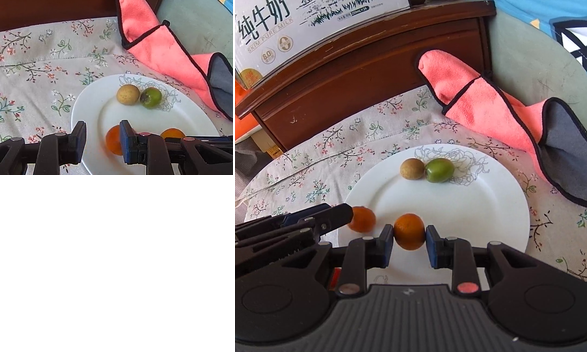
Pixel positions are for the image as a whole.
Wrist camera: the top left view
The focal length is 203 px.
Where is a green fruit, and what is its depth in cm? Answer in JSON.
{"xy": [151, 97], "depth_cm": 25.3}
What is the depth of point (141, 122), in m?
0.245
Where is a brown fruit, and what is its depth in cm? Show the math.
Position in the image: (127, 94)
Edges: (117, 91), (139, 97)
Size in pixels = sqrt((139 - 117)^2 + (97 - 91)^2) = 23 px
Actual size ≈ 2.9 cm
Depth = focal length * actual size / size in pixels = 203 * 2.9 / 23 = 25.6 cm
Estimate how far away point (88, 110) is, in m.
0.224
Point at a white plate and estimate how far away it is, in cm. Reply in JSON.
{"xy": [172, 114], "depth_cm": 27.3}
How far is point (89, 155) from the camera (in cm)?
17.7
